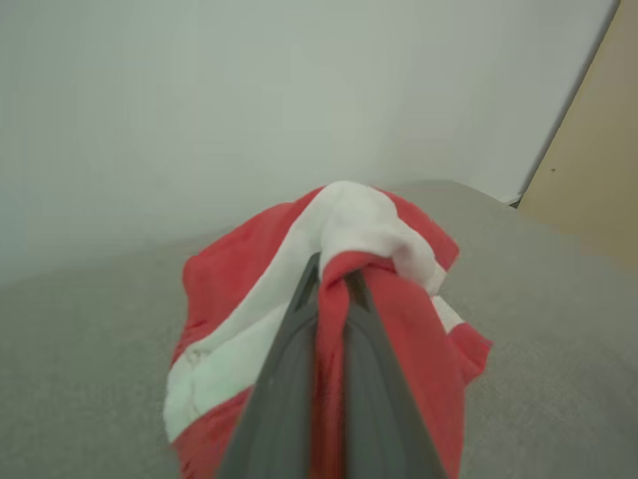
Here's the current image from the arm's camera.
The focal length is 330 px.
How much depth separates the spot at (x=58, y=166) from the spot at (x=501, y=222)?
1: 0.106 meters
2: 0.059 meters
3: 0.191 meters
3: 0.191 meters
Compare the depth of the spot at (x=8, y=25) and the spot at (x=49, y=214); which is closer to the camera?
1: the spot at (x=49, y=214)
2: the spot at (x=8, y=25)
2: the spot at (x=8, y=25)
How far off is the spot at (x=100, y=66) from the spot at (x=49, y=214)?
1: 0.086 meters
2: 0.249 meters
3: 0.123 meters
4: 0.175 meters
4: 0.175 meters
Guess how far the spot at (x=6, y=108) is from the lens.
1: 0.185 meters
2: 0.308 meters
2: 0.308 meters
